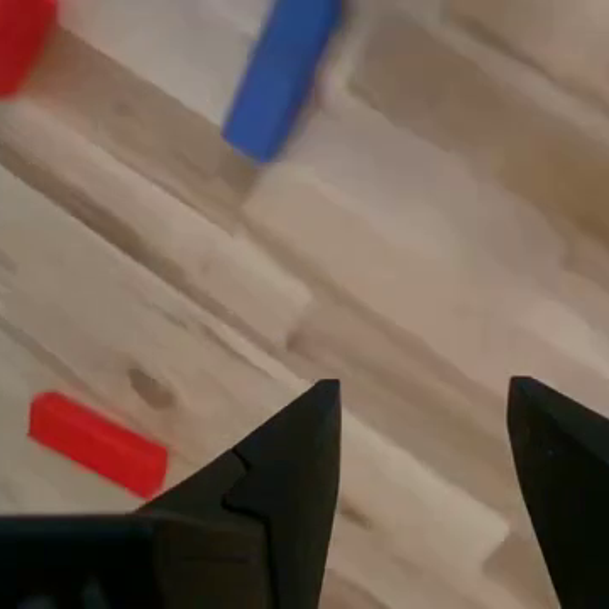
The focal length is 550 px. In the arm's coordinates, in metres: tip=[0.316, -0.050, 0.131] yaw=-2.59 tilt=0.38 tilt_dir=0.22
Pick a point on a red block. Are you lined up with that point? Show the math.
Red block: at (73, 430)
Going straight down, the gripper lands at: (518, 278)
Gap right in the picture ≈ -0.249 m
Gap up in the picture ≈ -0.105 m
Picture right, in the arm's axes = (cos(yaw), sin(yaw)) = (cos(-2.59), sin(-2.59)) = (-0.852, -0.524)
Picture up, in the arm's axes = (-sin(yaw), cos(yaw)) = (0.524, -0.852)
Move = gap right × picture right + gap up × picture up = -0.249 × (-0.852, -0.524) + (-0.105) × (0.524, -0.852) = (0.157, 0.220) m
Target = tip + move = (0.316, -0.050) + (0.157, 0.220) = (0.473, 0.170) m
Length of the move = √(0.157² + 0.220²) = 0.270 m
Lined up (within 0.02 m)? 0.270 ≥ 0.02, so no
